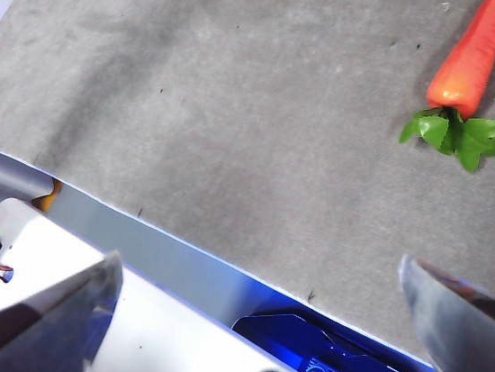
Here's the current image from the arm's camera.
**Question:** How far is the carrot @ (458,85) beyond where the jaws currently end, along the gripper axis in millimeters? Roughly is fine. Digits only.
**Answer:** 202

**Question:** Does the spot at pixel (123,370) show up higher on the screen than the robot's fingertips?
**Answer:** no

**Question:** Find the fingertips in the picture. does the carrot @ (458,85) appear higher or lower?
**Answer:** higher

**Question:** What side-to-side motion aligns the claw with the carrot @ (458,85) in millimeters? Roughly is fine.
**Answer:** 148 right

